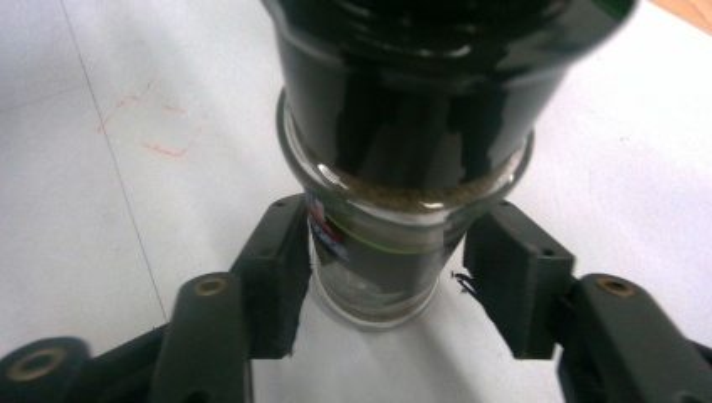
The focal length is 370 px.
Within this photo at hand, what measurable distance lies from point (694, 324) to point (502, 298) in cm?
9.3

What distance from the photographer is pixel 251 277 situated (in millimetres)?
62

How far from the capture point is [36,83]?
0.170 meters

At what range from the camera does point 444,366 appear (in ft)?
0.366

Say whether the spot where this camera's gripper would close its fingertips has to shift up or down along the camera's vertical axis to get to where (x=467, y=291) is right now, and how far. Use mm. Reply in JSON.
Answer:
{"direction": "down", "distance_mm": 22}

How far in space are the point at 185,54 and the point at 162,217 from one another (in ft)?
0.308

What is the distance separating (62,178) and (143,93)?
5.1 cm

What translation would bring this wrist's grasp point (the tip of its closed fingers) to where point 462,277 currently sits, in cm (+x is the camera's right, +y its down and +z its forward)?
(2.8, 1.8, 1.3)

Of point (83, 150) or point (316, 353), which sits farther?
point (83, 150)

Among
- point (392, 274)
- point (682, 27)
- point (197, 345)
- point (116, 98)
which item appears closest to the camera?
point (197, 345)

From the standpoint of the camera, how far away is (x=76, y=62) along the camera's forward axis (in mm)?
178

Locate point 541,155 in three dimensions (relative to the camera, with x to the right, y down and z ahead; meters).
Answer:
(0.079, -0.020, 0.154)

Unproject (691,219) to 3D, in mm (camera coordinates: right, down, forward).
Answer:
(129, 6, 139)

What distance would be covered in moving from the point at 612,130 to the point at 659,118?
26mm

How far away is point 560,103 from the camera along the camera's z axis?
0.169 meters

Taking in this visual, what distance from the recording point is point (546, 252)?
68 mm

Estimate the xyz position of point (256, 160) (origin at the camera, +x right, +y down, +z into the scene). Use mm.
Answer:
(-40, -17, 150)

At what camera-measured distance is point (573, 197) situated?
14.4cm

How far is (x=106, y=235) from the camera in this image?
0.132m

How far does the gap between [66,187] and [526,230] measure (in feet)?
0.537

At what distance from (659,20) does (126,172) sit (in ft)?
0.925

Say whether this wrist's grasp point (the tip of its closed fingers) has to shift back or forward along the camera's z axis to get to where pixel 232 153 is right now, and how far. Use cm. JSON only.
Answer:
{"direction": "forward", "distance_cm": 3.9}

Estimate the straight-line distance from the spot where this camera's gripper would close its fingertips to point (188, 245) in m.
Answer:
0.071

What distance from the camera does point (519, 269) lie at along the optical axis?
0.070 m

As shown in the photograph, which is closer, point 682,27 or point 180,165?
point 180,165

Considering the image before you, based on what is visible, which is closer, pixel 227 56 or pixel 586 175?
pixel 586 175

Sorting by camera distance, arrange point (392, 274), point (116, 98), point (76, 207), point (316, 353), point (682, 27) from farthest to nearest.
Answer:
point (682, 27) > point (116, 98) > point (76, 207) > point (316, 353) > point (392, 274)
